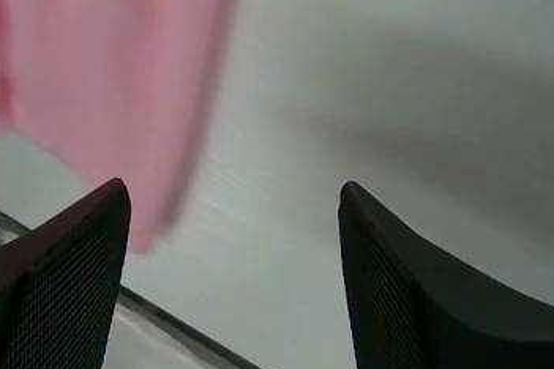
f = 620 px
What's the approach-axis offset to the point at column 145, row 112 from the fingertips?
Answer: 8.9 cm.
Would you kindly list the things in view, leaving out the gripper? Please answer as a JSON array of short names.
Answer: ["pink cloth", "white surface", "dark strip"]
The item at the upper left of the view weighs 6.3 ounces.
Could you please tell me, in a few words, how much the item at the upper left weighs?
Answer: 6.3 ounces
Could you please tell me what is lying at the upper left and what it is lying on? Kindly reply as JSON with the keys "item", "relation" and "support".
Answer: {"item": "pink cloth", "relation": "on", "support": "white surface"}
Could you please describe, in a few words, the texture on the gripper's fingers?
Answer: Fine ridged, mesh-like texture
